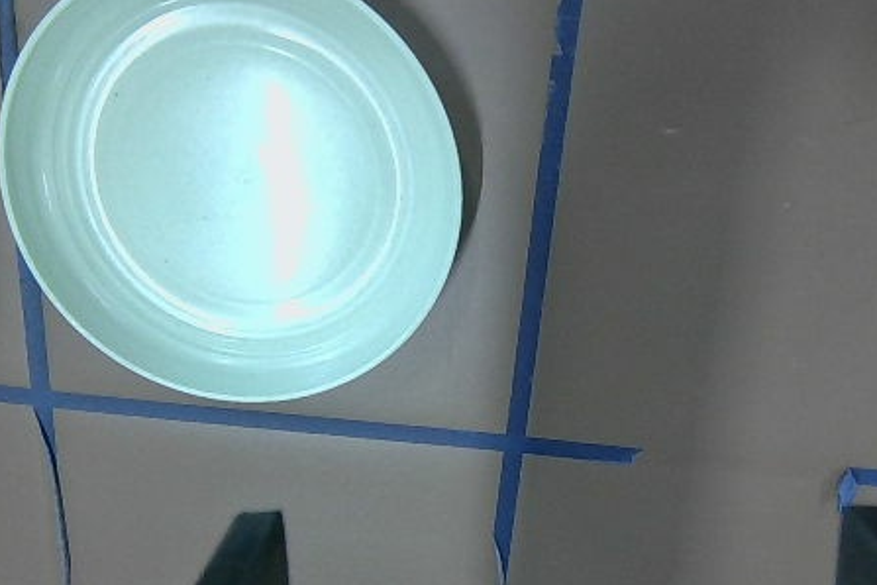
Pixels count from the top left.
1. How far away from the viewer does the plate at pixel [232, 177] sit? Measure in cm. Answer in JSON.
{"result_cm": 40.3}
2. Please state the horizontal and vertical adjustment that aligns the gripper's axis with the plate at pixel [232, 177]. Measure in cm. Answer in JSON. Use signs: + is right and up.
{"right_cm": -13.2, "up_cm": 4.4}
